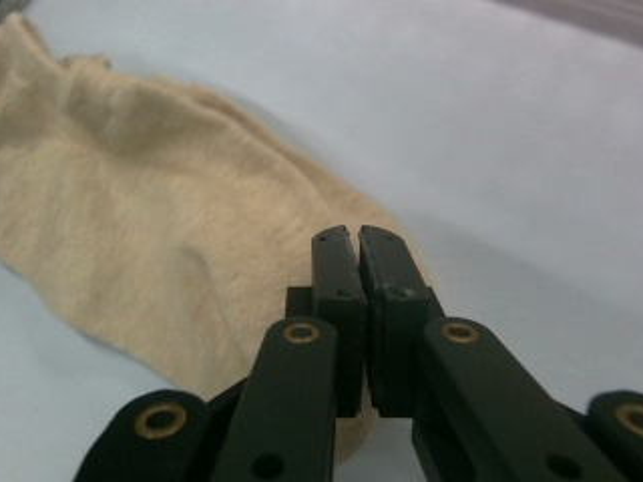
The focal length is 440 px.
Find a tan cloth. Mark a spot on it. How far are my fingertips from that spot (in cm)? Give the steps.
Where the fingertips would meet: at (352, 274), depth ~ 11.2 cm
Tan cloth: at (143, 201), depth ~ 13.4 cm
Ahead = object depth - fingertip depth = 13.4 - 11.2 = 2.2 cm
Right of the fingertips ~ -6.3 cm
Down from the fingertips ~ -2.1 cm
Straight-line distance = sqrt(ahead**2 + right**2 + down**2) = sqrt(2.2**2 + (-6.3)**2 + (-2.1)**2) = 7.0 cm
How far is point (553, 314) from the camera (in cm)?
11.8
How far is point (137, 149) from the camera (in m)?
0.137
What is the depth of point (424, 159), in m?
0.139
